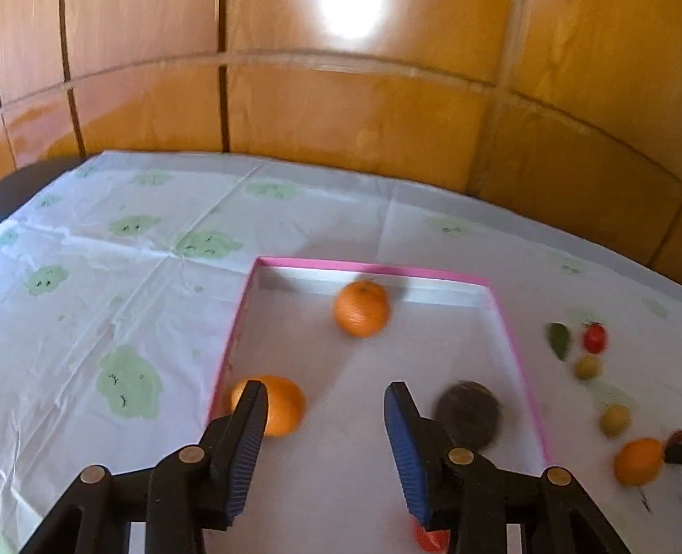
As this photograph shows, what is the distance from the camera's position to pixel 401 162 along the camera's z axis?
18.21 inches

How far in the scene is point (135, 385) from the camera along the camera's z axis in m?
0.19

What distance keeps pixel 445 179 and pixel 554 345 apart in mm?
290

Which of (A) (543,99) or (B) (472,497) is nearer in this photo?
(B) (472,497)

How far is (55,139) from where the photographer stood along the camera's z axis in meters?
0.53

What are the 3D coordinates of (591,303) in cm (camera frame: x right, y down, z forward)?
(29.1, 2.5, 31.5)

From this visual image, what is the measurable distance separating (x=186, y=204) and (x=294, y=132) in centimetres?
19.8

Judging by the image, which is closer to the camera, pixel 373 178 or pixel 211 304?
pixel 211 304

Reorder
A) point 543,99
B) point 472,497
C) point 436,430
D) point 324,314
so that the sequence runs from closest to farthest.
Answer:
point 472,497
point 436,430
point 324,314
point 543,99

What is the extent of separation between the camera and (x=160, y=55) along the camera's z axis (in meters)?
0.41

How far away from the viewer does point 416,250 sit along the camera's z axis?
33.5 cm

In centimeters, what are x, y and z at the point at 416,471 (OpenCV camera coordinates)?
(1.9, 4.6, 7.1)

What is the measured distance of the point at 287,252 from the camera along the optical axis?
30.8cm

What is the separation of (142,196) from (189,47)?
0.820 ft

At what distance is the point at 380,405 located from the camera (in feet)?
0.66

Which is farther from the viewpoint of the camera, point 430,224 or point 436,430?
point 430,224

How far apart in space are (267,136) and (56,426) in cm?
45.8

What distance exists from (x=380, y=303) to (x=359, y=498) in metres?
0.12

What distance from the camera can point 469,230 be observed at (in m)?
0.38

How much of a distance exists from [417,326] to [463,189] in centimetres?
29.5

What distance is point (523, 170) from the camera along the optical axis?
42.2 centimetres

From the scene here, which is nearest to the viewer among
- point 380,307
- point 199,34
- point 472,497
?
point 472,497

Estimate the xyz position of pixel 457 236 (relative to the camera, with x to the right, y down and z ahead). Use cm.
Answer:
(13.1, -4.6, 36.5)
